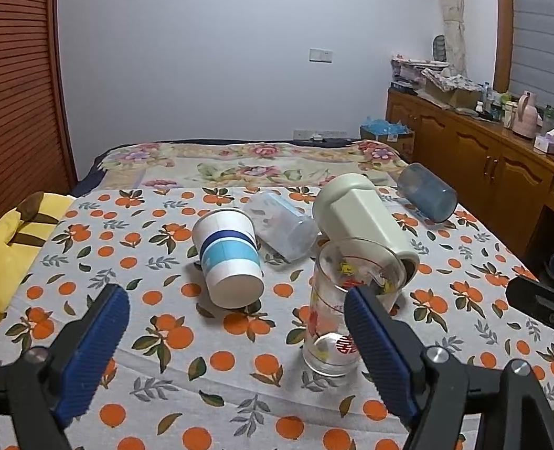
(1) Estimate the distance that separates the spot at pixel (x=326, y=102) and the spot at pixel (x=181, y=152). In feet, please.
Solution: Roughly 4.4 feet in a straight line.
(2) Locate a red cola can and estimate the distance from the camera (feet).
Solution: I can't tell, because I don't see any red cola can.
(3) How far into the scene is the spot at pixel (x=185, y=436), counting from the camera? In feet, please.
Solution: That's 0.6 feet.
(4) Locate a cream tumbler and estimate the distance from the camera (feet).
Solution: (x=362, y=221), 1.1 feet
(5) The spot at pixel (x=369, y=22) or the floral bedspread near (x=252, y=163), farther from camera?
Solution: The spot at pixel (x=369, y=22) is the farther one.
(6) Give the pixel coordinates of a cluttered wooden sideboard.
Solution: (x=503, y=158)
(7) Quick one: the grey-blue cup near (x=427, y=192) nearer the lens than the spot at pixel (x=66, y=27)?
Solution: Yep
